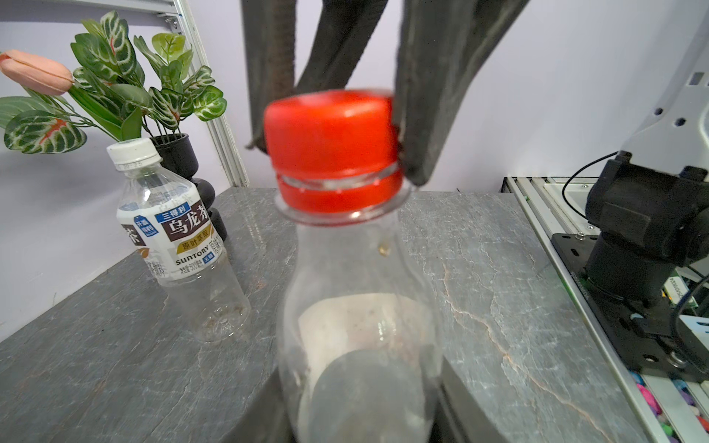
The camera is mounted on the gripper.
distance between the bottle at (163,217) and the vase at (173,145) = 217 mm
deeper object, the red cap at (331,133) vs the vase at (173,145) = the vase
